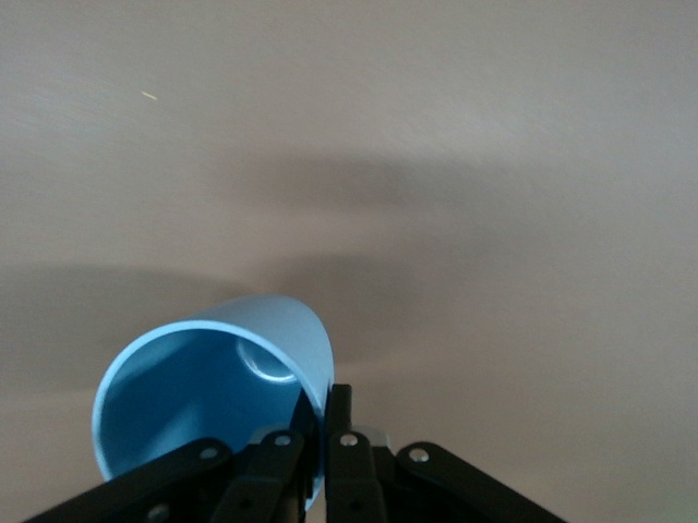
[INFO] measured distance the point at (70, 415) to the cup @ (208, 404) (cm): 13.6
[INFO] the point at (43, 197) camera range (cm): 22.8
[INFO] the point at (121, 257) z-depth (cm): 24.8
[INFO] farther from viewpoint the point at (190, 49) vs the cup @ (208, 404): point at (190, 49)
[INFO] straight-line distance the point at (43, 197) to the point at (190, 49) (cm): 11.4
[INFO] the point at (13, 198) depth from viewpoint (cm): 22.5
